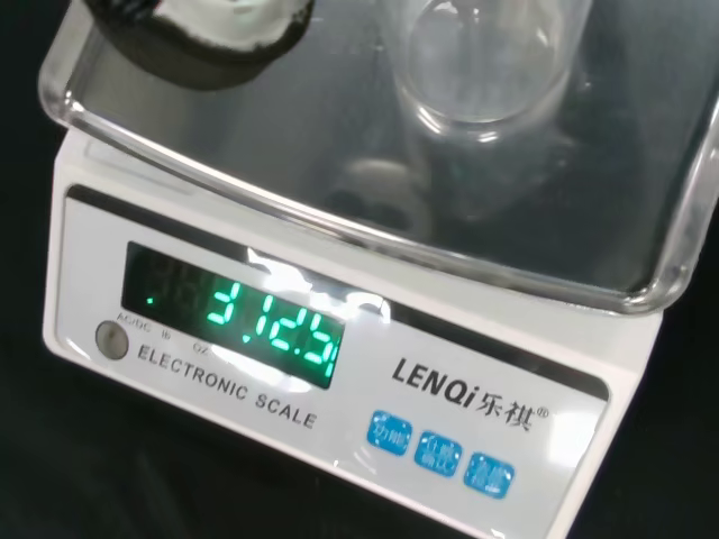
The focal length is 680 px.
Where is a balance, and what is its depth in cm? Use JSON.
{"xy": [338, 280], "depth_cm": 20.3}
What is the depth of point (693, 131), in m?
0.18
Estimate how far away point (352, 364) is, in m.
0.21
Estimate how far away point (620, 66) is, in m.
0.18
